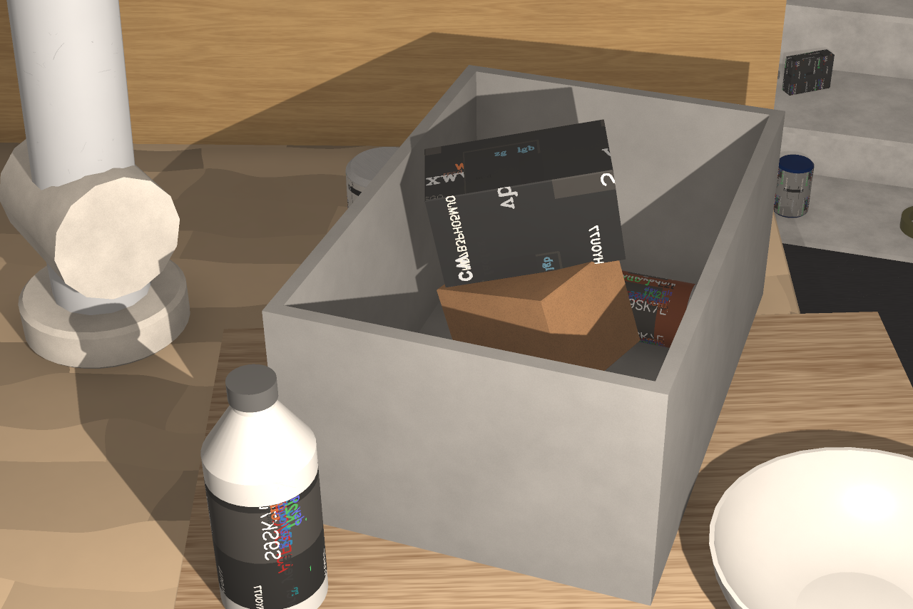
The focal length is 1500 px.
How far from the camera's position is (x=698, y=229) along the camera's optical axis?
48.27 inches

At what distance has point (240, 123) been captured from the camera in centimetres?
146.9

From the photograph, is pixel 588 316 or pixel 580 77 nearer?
pixel 588 316

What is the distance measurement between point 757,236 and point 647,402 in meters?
0.31

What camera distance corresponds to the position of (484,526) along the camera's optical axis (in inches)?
38.19

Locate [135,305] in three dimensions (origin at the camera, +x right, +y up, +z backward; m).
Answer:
(-0.254, -0.001, -1.186)

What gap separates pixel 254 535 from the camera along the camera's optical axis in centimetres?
90.0

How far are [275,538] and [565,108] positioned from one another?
472 mm

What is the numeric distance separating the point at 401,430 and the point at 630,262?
0.38m

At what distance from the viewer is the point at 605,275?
1078 mm

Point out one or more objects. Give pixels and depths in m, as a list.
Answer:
- bottle (264, 499): 0.885 m

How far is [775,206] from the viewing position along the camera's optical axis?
9.938 ft

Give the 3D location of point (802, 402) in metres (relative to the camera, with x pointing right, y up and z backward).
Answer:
(0.261, -0.074, -1.128)

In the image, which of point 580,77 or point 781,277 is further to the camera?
point 580,77

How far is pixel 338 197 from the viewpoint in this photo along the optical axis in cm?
139.4

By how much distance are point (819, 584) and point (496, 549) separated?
20.9 centimetres

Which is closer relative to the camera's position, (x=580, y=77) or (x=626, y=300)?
(x=626, y=300)

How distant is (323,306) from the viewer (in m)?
1.00
